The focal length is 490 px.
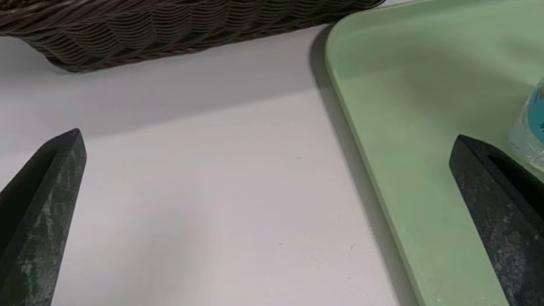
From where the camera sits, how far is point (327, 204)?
0.289m

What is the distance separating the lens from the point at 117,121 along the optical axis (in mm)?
303

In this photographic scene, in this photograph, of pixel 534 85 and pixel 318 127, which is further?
pixel 534 85

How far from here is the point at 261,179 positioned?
0.293 meters

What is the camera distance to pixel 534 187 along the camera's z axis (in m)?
0.102

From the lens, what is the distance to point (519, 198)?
0.100m

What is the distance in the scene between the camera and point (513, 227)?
9.9cm

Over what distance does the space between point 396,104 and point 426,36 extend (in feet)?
0.197

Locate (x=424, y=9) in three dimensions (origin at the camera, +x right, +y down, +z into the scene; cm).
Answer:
(10.3, -9.8, 34.7)

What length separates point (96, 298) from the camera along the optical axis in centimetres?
25.6

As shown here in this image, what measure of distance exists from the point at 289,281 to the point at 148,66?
0.543 ft

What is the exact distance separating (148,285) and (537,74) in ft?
0.915

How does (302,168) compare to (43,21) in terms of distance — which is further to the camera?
(302,168)

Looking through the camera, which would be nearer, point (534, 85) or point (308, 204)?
point (308, 204)

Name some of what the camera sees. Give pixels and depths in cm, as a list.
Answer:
- tray (428, 115): 31.7 cm

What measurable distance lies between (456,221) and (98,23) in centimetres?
22.5

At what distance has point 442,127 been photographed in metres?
0.314

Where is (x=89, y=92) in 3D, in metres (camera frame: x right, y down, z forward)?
(-0.118, -0.039, 0.310)
